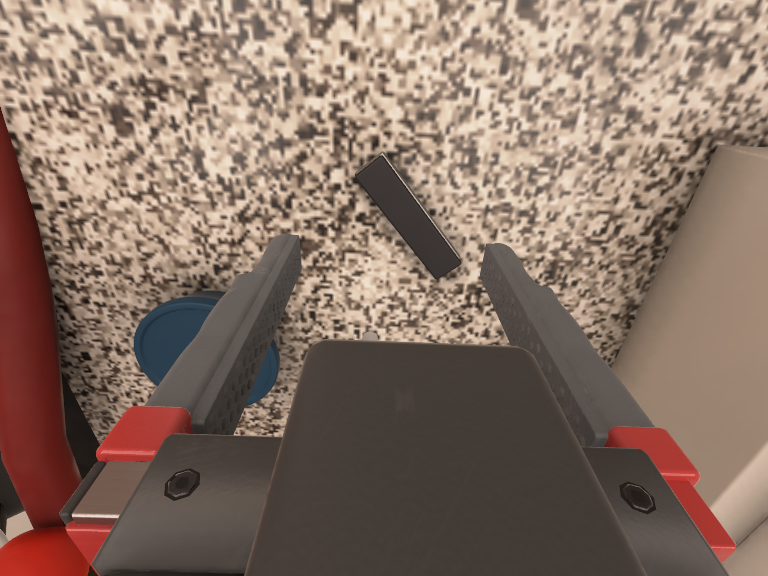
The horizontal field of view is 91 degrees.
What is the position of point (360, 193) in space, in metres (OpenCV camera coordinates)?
(-0.017, -0.068, 0.271)

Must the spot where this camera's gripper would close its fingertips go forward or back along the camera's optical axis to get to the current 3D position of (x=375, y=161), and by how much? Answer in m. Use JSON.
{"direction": "forward", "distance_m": 0.078}

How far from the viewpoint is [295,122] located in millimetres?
247

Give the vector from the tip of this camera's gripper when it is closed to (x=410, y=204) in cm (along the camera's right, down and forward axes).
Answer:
(1.5, -4.4, 9.2)

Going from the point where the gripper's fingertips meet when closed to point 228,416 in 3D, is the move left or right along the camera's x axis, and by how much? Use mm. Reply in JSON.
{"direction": "left", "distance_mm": 41}

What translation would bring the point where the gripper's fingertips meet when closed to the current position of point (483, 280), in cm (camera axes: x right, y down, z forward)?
(4.0, 1.1, -0.2)

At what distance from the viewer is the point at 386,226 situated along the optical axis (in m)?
0.284

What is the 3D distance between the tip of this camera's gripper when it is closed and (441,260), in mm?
120

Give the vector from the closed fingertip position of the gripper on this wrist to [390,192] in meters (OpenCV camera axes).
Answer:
(0.001, -0.051, 0.088)

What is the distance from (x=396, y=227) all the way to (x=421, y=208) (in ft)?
0.073

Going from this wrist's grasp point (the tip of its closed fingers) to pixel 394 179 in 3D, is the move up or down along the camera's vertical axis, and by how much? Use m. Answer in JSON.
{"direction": "up", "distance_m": 0.058}

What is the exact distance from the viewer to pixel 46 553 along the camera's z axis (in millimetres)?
326

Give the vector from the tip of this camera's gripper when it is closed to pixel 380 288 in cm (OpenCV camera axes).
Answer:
(-0.7, 1.5, 14.3)

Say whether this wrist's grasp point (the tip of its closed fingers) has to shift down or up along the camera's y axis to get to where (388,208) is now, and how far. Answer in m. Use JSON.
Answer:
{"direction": "up", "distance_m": 0.041}

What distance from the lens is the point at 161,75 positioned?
9.18 inches

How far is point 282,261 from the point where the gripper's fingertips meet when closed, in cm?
5.0

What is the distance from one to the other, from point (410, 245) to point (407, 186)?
42 mm

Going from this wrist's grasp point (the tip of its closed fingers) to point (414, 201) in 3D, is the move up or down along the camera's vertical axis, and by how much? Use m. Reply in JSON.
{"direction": "up", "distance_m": 0.045}

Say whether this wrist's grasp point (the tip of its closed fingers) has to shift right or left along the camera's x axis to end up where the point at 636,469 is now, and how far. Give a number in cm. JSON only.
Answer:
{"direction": "right", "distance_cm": 3.7}

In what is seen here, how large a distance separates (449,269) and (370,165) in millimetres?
96
